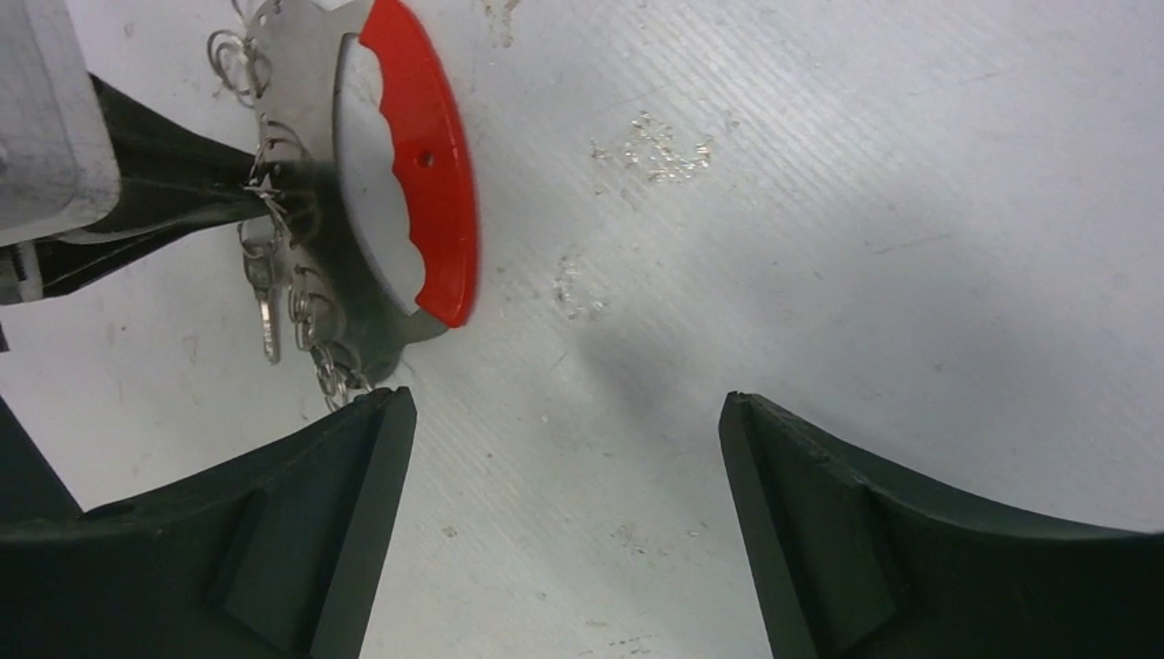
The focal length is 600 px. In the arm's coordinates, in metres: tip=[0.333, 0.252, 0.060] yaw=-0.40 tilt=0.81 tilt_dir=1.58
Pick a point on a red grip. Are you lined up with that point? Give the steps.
Red grip: at (417, 106)
Spot straight below the gripper: (626, 364)
Error right in the picture ≈ -0.077 m
Error up in the picture ≈ 0.087 m
Picture right, in the arm's axes = (cos(yaw), sin(yaw)) = (cos(-0.40), sin(-0.40)) = (0.921, -0.389)
Picture up, in the arm's axes = (-sin(yaw), cos(yaw)) = (0.389, 0.921)
Move = error right * picture right + error up * picture up = -0.077 * (0.921, -0.389) + 0.087 * (0.389, 0.921) = (-0.037, 0.110) m
Target = tip + move = (0.333, 0.252) + (-0.037, 0.110) = (0.296, 0.362) m
Length of the move = sqrt((-0.037)^2 + 0.110^2) = 0.116 m
Lined up (within 0.02 m)? 0.116 >= 0.02, so no
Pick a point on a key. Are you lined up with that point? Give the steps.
Key: at (255, 254)
Spot straight below the gripper: (626, 364)
Error right in the picture ≈ -0.163 m
Error up in the picture ≈ 0.034 m
Picture right, in the arm's axes = (cos(yaw), sin(yaw)) = (cos(-0.40), sin(-0.40)) = (0.921, -0.389)
Picture up, in the arm's axes = (-sin(yaw), cos(yaw)) = (0.389, 0.921)
Move = error right * picture right + error up * picture up = -0.163 * (0.921, -0.389) + 0.034 * (0.389, 0.921) = (-0.137, 0.095) m
Target = tip + move = (0.333, 0.252) + (-0.137, 0.095) = (0.196, 0.347) m
Length of the move = sqrt((-0.137)^2 + 0.095^2) = 0.167 m
Lined up (within 0.02 m)? 0.167 >= 0.02, so no
